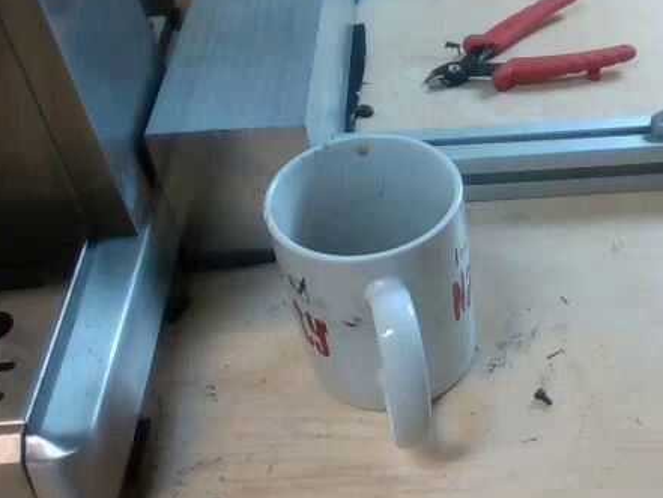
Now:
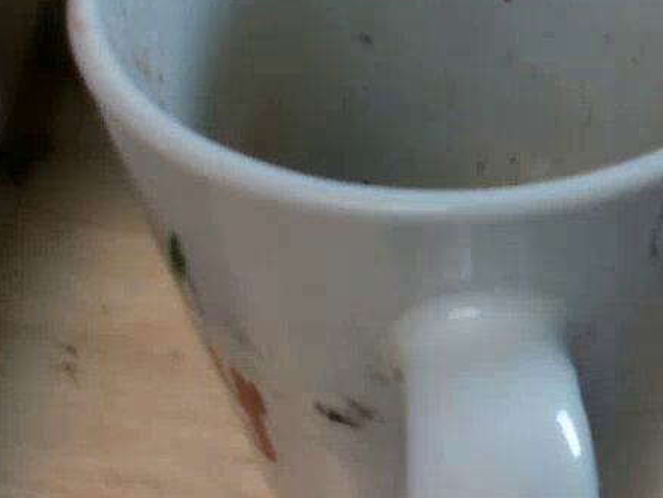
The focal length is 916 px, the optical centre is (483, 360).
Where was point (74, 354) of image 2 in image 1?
[214, 389]
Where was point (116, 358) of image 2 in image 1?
[233, 387]
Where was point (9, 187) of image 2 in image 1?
[171, 323]
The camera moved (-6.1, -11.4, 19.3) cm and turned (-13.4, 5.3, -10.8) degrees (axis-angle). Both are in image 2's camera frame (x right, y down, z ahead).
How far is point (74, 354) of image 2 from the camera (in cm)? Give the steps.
Same point in image 1: (214, 389)
Lens distortion: small
Without the rotation = (214, 389) rotated by (13.4, -5.3, 10.8) degrees = (131, 108)
Parallax in y = 108 - 354 = -246 px
Pixels from centre = 108 - 360 = -252 px
Depth = (focal length * move down - pixels from centre * move ahead) / parallax = (916 * (-11.4) - (-252) * 19.3) / (-246) = (-10442.4 - (-4863.6)) / (-246) = -5578.8 / (-246) = 22.7 cm
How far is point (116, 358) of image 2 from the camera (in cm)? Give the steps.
Same point in image 1: (233, 387)
Lens distortion: small
Without the rotation = (233, 387) rotated by (13.4, -5.3, 10.8) degrees = (151, 110)
Parallax in y = 110 - 358 = -248 px
Pixels from centre = 110 - 360 = -250 px
Depth = (focal length * move down - pixels from centre * move ahead) / parallax = (916 * (-11.4) - (-250) * 19.3) / (-248) = (-10442.4 - (-4825)) / (-248) = -5617.4 / (-248) = 22.7 cm
